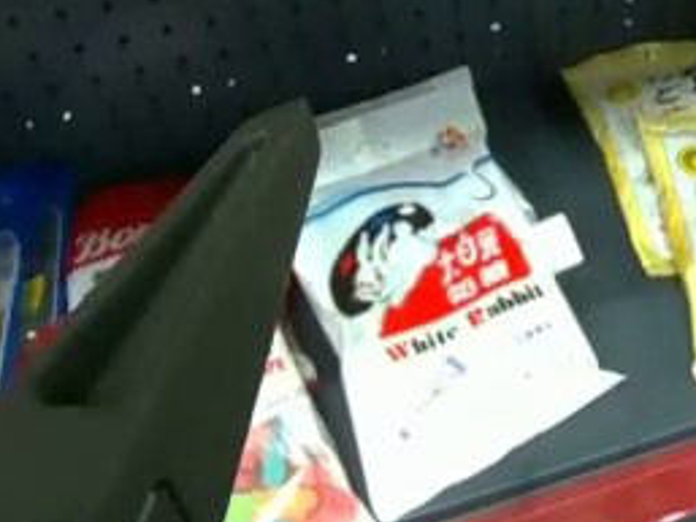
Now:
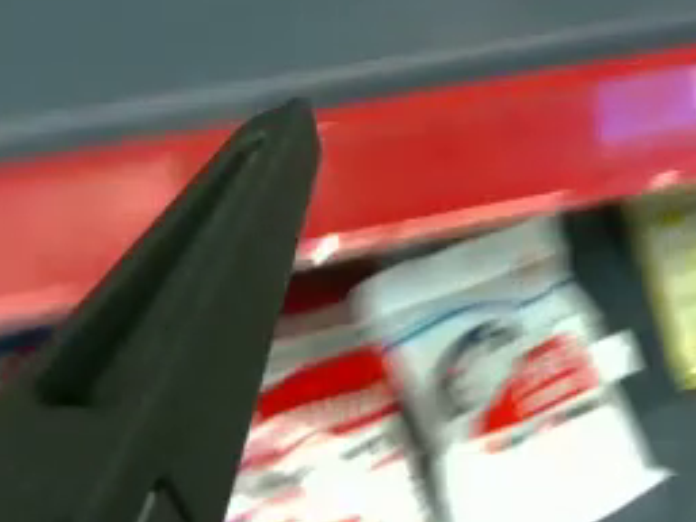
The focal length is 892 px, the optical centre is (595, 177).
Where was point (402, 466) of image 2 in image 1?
[287, 376]
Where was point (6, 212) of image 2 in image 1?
out of view
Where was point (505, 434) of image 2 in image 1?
[418, 334]
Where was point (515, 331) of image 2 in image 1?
[430, 214]
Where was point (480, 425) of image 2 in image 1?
[387, 326]
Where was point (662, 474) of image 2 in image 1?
[613, 377]
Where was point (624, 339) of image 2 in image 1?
[561, 224]
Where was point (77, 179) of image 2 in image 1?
out of view
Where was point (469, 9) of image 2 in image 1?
out of view
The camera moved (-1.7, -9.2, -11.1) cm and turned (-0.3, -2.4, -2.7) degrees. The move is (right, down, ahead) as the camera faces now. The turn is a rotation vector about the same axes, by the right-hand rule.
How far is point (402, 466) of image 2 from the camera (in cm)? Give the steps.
Match in image 1: (287, 376)
Lens distortion: small
With the camera's turn undone = (287, 376) rotated by (0.3, 2.4, 2.7) degrees = (320, 355)
Shift in y = 355 − 466 = -111 px
Pixels from centre = 355 − 177 = 178 px
Depth = (focal length × move down − pixels from centre × move ahead) ÷ shift = (892 × (-9.2) − 178 × (-11.1)) ÷ (-111) = (-8206.4 − (-1975.8)) ÷ (-111) = -6230.6 ÷ (-111) = 56.1 cm
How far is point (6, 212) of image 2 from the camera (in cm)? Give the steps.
Match in image 1: out of view, so can't triangulate
Estimated depth ≈ 21.8 cm
